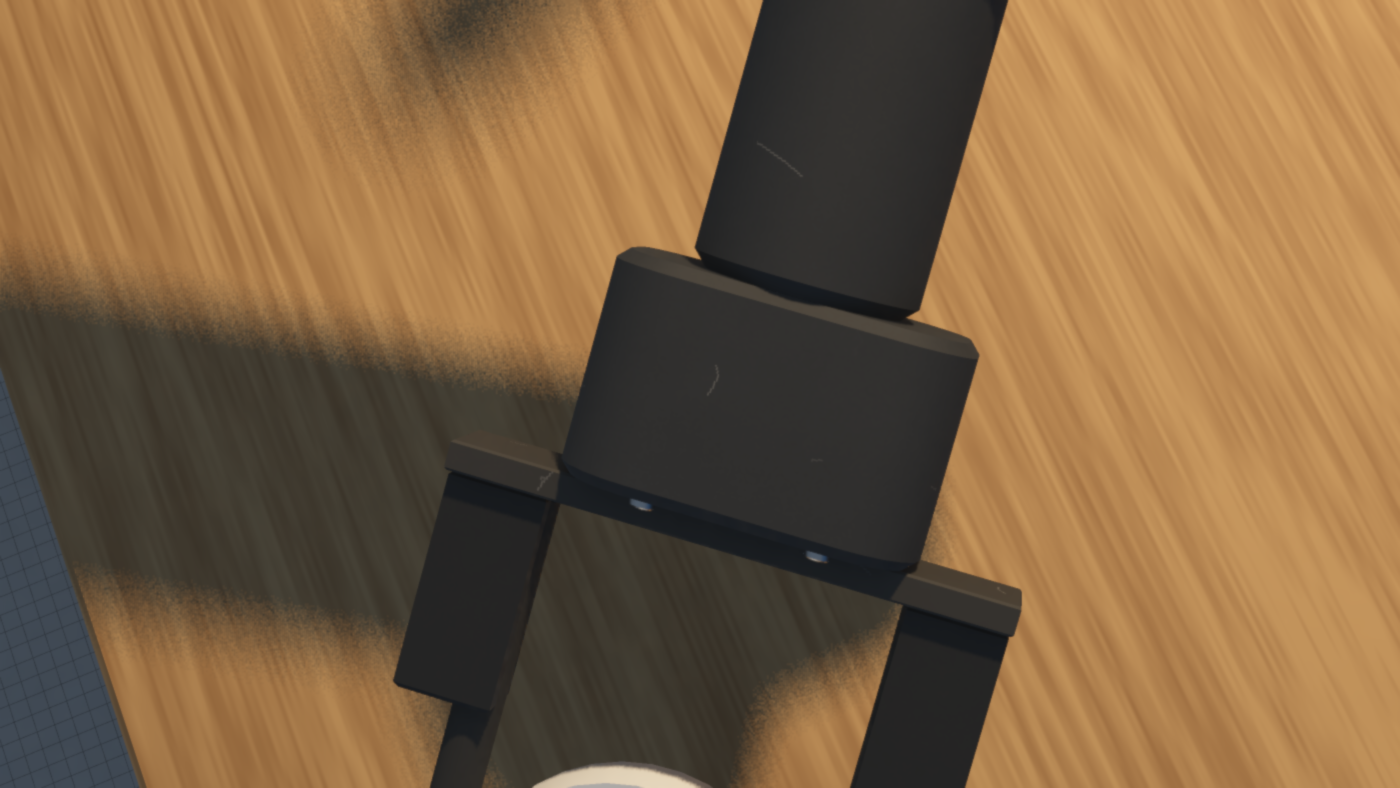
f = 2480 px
Question: Determine whether pixel [92, 478] is located at a distance greater than 1 metre from the camera. Write 1 for yes and 0 for no.
Answer: 0

Question: Estimate the camera's range to pixel [696, 394]. Answer in meters. No need to be exact.
Answer: 0.45 metres

Question: Distance between pixel [1106, 526] and pixel [696, 394] please
Answer in meters. No need to be exact.
Answer: 0.18 metres

Question: How far back from the lens is pixel [987, 10]? Answer in meters. No need to be exact.
Answer: 0.45 metres

